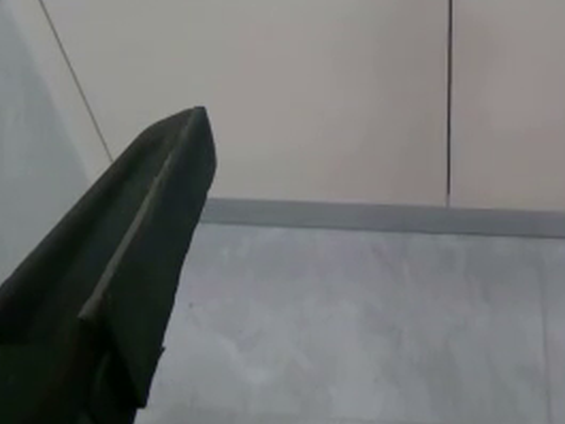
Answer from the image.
Q1. Guess how far the spot at pixel (393, 156) is from the lens. (Unit: centimeters)
A1. 82.4 cm

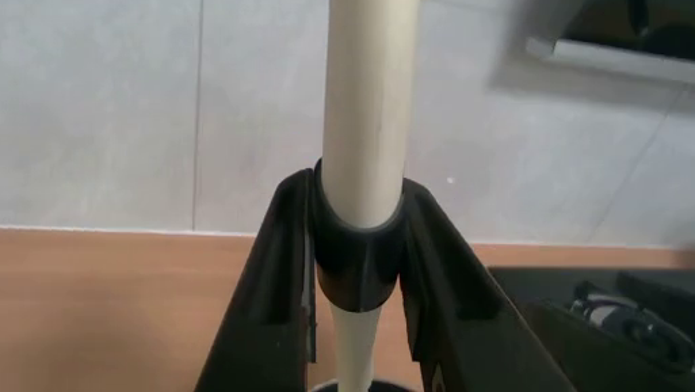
Q2. Guess how far the spot at pixel (216, 21) is from the lens. (Unit: centimeters)
A2. 56.2 cm

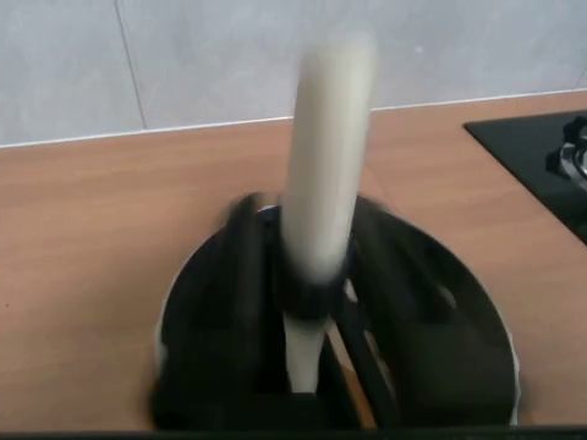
Q3. Guess how far the worktop at pixel (32, 245) is from the lens. (Unit: centimeters)
A3. 42.9 cm

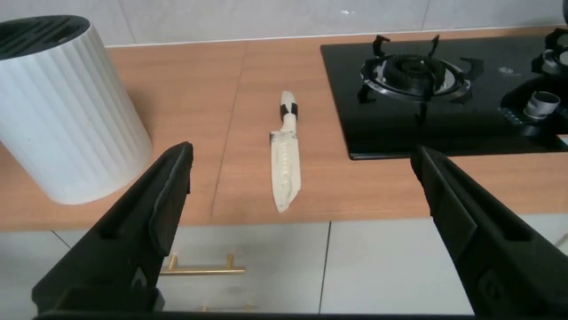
Q4. Guess how far the knife at pixel (286, 160) is from the lens. (Unit: centimeters)
A4. 40.9 cm

